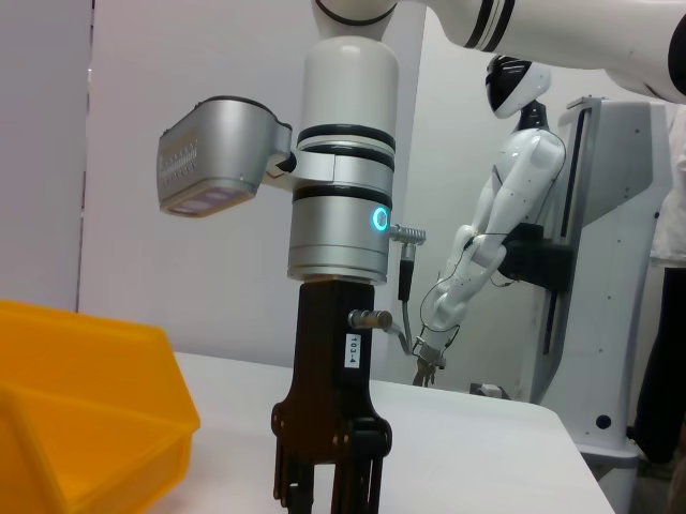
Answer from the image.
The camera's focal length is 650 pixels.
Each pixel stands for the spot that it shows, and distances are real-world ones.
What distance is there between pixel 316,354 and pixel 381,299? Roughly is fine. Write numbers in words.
Forty-six centimetres.
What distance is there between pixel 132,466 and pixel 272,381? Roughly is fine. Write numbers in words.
Thirty-seven centimetres.
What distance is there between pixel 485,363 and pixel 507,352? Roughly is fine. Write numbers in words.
Ten centimetres.
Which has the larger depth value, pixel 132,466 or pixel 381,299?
Pixel 381,299.
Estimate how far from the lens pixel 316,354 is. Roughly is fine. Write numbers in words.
Thirty-seven centimetres.
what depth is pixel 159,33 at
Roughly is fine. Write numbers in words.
Eighty centimetres.
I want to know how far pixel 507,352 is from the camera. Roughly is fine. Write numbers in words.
Two hundred fifty-six centimetres.
